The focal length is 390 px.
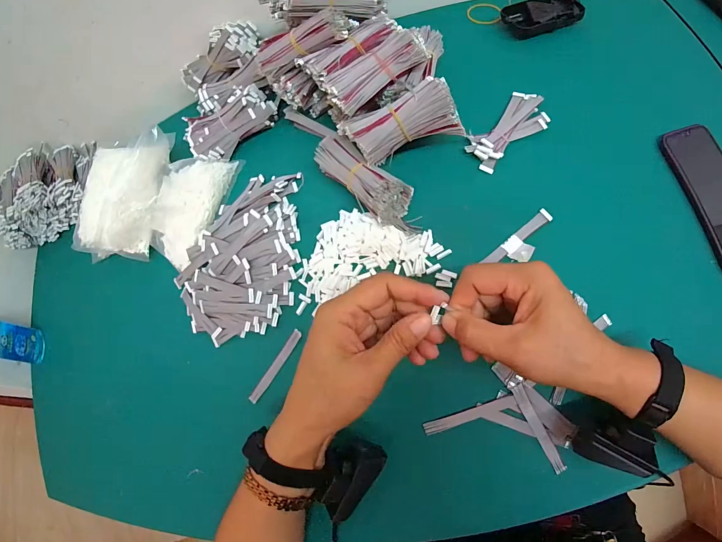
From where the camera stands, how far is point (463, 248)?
335 mm

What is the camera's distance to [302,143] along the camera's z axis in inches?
16.78

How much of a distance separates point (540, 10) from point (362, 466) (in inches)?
20.87

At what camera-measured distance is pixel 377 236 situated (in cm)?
35.3

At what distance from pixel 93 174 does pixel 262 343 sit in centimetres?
35.5

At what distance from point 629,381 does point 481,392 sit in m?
0.129

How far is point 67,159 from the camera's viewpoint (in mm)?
503

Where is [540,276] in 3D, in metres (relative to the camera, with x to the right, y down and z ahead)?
(0.108, 0.003, 0.216)

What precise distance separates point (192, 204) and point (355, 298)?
269 mm

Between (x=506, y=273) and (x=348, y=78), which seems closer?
(x=506, y=273)

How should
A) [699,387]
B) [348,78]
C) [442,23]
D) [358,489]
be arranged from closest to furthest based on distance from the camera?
[699,387]
[358,489]
[348,78]
[442,23]

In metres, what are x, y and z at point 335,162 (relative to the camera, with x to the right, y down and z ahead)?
(-0.025, -0.105, 0.362)

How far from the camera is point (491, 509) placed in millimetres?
278

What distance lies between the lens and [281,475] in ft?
0.822

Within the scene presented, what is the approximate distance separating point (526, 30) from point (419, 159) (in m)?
0.228

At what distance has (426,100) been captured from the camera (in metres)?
0.294

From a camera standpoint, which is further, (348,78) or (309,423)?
(348,78)

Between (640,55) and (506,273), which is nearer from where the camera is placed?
(506,273)

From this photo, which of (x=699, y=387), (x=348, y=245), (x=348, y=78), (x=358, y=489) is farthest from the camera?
(x=348, y=245)

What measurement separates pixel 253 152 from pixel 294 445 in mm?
349

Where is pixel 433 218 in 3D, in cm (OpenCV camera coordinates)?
(6.7, -4.8, 35.0)

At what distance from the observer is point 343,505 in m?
0.271

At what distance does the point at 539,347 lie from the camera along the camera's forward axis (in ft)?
0.672
